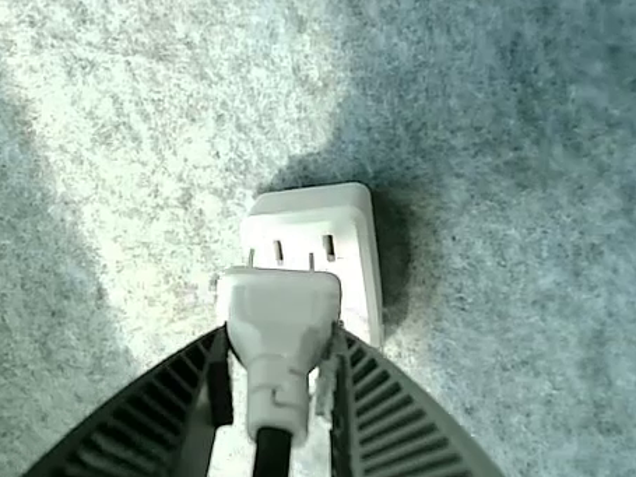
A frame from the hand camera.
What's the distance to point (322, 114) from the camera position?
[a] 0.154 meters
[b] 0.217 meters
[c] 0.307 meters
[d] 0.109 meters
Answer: [a]
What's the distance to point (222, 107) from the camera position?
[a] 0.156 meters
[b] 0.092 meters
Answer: [a]
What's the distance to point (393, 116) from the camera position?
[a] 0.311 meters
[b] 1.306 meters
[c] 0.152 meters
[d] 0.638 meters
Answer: [c]
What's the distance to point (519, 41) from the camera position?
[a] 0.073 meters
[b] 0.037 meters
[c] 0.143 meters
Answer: [c]
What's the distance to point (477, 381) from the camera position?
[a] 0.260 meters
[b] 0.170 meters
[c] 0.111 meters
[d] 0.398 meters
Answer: [b]
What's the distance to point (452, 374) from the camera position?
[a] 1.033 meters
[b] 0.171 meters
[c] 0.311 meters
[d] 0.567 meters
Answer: [b]
